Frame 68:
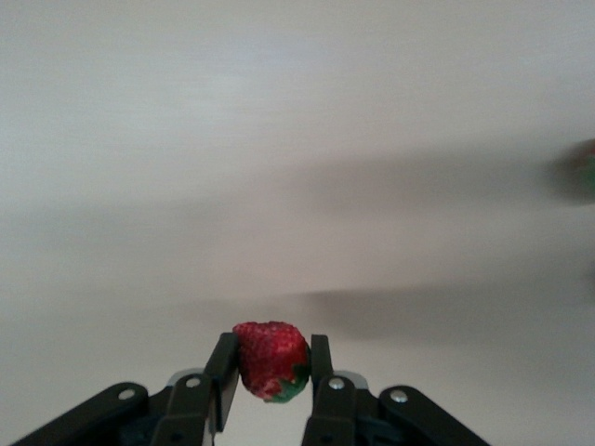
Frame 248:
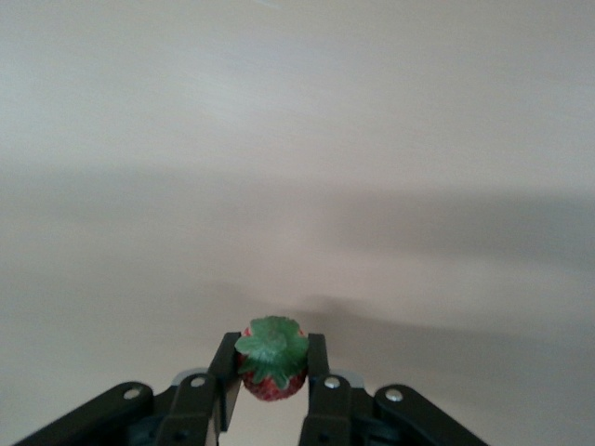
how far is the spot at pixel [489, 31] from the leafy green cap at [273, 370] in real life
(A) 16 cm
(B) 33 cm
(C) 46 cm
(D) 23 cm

(A)

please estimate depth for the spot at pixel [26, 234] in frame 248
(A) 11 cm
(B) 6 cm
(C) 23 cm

(C)

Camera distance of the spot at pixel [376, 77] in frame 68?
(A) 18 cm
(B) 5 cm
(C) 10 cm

(A)

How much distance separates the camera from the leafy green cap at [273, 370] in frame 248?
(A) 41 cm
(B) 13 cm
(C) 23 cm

(B)

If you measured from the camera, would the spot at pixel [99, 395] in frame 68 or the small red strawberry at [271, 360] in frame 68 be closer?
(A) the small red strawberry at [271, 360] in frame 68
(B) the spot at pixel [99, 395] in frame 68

(B)

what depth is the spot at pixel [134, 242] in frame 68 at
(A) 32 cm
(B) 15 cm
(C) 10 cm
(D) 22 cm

(D)

